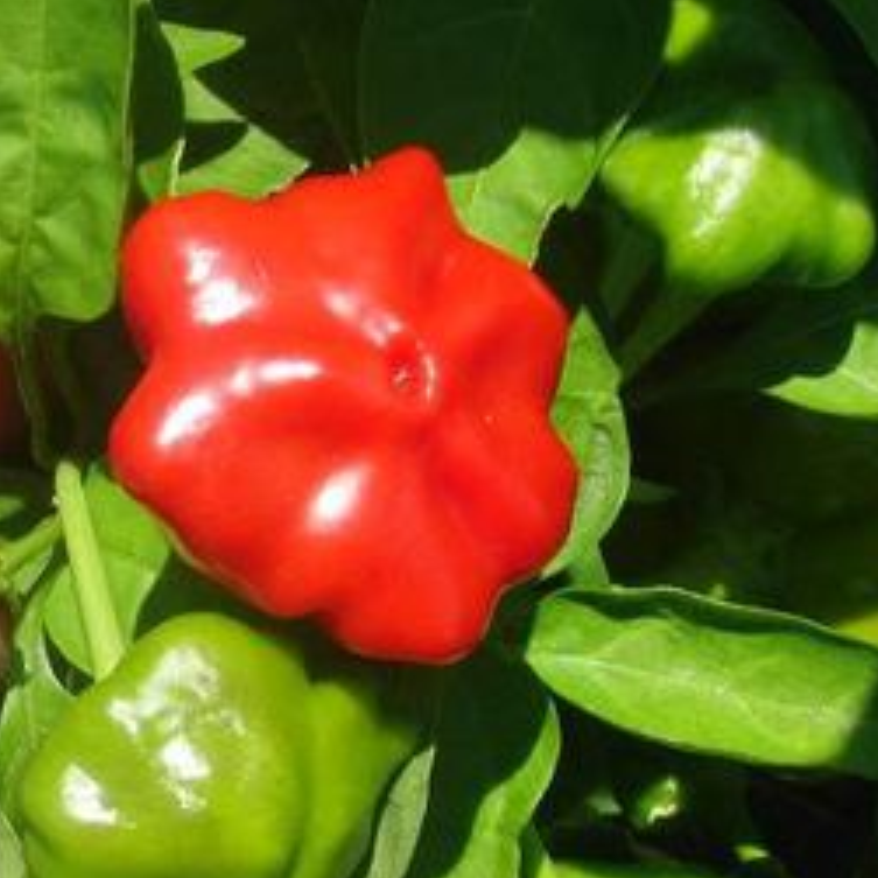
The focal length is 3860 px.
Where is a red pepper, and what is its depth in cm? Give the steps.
Location: (348, 404)
Endpoints: (201, 194), (487, 624)
Size in pixels = √((487 - 201)² + (624 - 194)²) = 516 px
Real size ≈ 4.2 cm
Distance from the camera = focal length · real size / size in pixels = 3860 · 4.2 / 516 = 31.4 cm
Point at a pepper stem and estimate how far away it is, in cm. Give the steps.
Location: (89, 571)
Endpoints: (64, 463), (110, 673)
Size in pixels = √((110 - 64)² + (673 - 463)²) = 215 px
Real size ≈ 1.8 cm
Distance from the camera = focal length · real size / size in pixels = 3860 · 1.8 / 215 = 32.3 cm
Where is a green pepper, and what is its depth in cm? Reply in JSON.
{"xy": [194, 813], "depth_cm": 29.7}
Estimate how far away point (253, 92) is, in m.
0.346
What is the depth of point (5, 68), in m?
0.320
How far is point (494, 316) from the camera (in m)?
0.311
